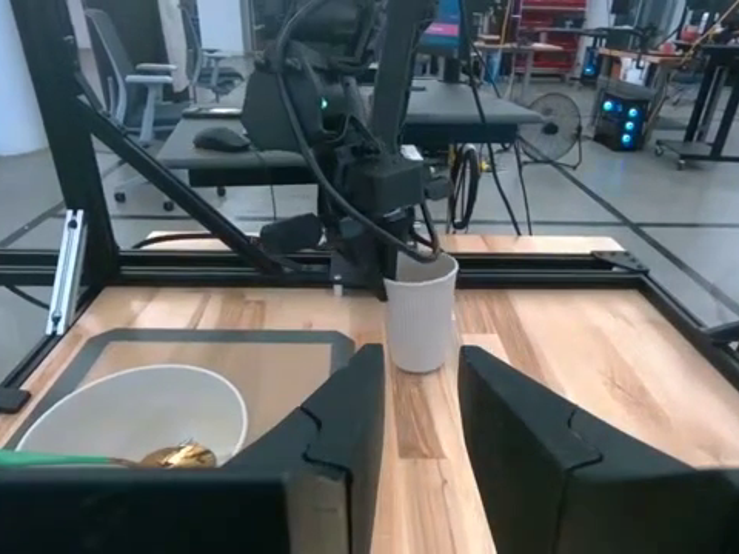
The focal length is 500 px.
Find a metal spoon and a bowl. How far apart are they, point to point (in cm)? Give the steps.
Metal spoon: pixel (191, 454), depth ≈ 40.3 cm
Bowl: pixel (156, 407), depth ≈ 41.2 cm
Gap in the image plane ≈ 4.9 cm
Depth gap = 41.2 - 40.3 = 0.9 cm
Total distance = √(gap in the image plane² + depth gap²) = √(4.9² + 0.9²) = 5.0 cm
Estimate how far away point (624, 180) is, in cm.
415.1
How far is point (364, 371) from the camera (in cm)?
8.9
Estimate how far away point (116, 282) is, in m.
0.664
